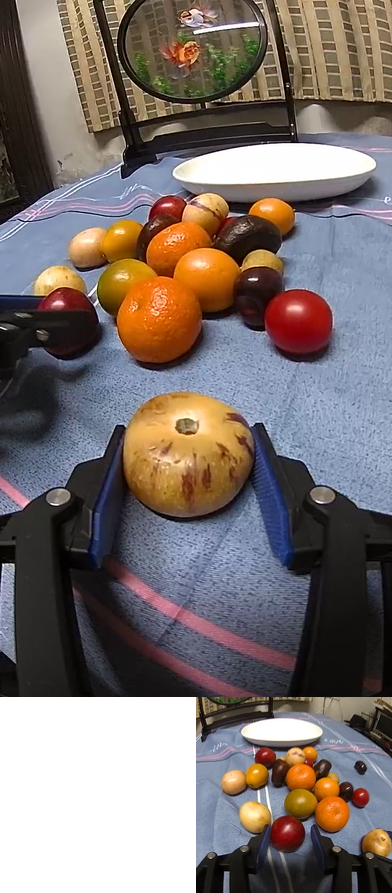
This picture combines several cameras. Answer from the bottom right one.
is the dark red round fruit at pixel (287,835) thinner than 1.5 cm across
1: Yes
2: No
=> 2
